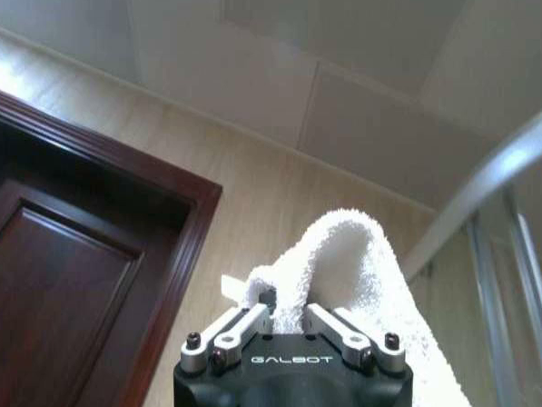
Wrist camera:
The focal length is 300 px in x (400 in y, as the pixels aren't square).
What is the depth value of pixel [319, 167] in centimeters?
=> 106.8
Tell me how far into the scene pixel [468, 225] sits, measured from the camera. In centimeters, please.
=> 53.8
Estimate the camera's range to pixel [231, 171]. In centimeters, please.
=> 100.3
